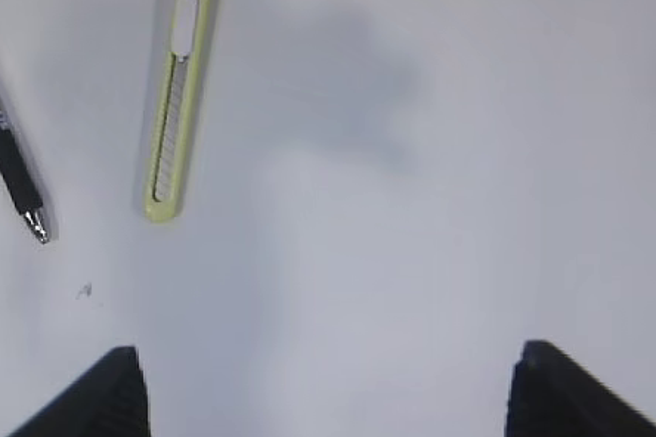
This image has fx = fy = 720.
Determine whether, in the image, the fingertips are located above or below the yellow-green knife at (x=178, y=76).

Below.

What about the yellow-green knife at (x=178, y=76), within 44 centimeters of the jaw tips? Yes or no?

Yes.

